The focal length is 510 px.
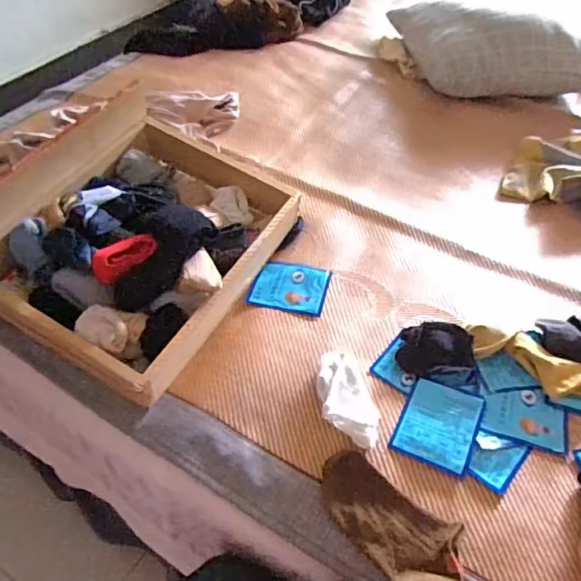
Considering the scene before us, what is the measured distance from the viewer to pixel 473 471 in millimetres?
571

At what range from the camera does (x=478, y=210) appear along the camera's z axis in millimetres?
885

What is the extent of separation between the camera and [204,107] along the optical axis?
3.315 feet

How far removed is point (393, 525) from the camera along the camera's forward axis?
0.54 m

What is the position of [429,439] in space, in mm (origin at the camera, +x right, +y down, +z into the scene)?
(160, 172, 591)

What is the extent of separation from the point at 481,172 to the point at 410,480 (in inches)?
23.35

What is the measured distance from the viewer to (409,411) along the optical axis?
2.024ft

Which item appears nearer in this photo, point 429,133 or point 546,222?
point 546,222

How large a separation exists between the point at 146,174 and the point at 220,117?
252mm

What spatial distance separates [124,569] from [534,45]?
128.7cm

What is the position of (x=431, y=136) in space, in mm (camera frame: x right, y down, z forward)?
(277, -302, 1007)

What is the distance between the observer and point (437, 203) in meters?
0.89

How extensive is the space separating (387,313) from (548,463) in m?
0.27

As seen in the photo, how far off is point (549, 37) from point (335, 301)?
0.74 metres

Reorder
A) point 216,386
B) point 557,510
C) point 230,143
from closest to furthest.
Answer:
point 557,510
point 216,386
point 230,143

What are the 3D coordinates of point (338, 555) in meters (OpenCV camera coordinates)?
(0.050, 0.277, 0.537)

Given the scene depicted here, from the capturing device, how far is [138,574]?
3.171ft

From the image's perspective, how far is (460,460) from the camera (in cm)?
57.6

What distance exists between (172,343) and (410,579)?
0.37m

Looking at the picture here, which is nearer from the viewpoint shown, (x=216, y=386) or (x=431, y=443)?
(x=431, y=443)

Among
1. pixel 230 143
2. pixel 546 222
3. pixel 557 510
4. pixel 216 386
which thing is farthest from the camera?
pixel 230 143

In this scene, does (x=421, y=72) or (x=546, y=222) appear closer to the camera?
(x=546, y=222)

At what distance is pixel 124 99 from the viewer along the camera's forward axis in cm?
76.1
